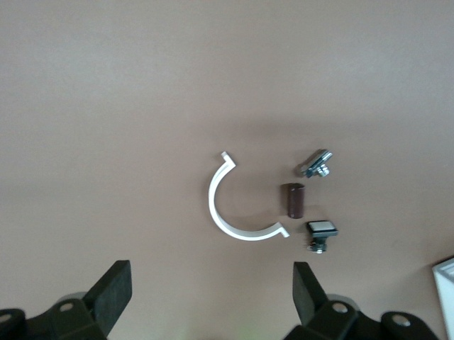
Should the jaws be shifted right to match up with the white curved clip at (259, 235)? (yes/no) Yes
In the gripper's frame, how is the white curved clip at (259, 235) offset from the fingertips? Right: 6.6 cm, then down: 8.6 cm, then forward: 34.8 cm
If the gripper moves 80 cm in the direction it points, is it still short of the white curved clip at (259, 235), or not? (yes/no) No
